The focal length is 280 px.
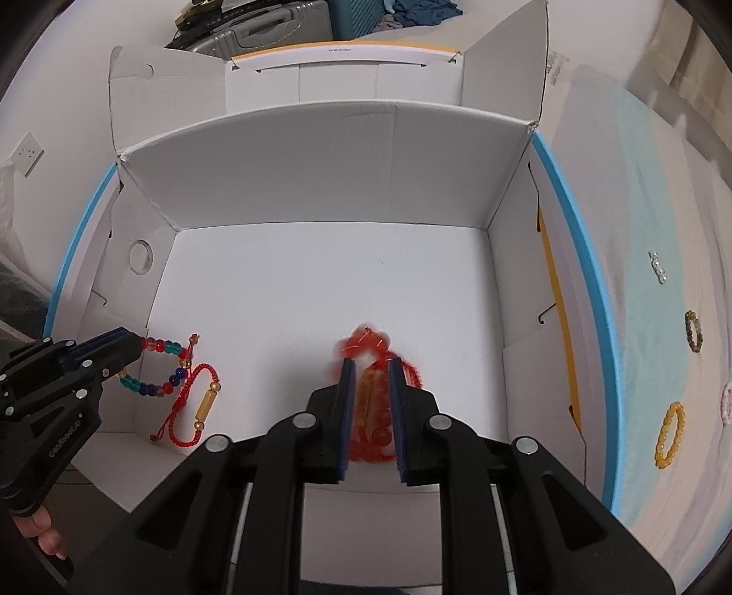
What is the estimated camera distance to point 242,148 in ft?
0.567

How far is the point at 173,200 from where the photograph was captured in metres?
0.216

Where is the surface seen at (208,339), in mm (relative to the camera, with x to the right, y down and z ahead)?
(-134, 36, 213)

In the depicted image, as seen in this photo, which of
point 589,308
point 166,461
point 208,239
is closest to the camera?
point 589,308

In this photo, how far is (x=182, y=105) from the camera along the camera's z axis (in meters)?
0.221

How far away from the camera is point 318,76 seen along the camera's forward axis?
0.973 ft

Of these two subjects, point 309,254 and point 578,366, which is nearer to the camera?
point 578,366

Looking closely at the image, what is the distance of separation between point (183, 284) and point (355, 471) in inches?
8.89

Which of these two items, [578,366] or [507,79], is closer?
[578,366]

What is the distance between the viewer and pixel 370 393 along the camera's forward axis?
0.581 feet

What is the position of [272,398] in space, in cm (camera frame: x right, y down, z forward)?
(-7.0, 7.5, 19.3)

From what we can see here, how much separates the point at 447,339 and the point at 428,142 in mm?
143

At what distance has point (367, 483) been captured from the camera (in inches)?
6.60

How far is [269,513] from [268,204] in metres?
0.236

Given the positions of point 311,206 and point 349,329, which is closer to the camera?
point 349,329

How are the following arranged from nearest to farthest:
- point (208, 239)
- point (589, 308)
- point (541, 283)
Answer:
1. point (589, 308)
2. point (541, 283)
3. point (208, 239)

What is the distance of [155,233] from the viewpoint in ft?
0.741

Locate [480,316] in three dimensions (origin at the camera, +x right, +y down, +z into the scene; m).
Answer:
(0.090, 0.015, 0.212)

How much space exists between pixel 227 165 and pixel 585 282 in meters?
0.246

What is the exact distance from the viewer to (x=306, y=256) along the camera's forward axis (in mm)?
239

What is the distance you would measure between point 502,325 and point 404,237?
0.112 m

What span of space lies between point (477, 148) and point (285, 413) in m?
0.231

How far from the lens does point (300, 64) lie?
285 mm
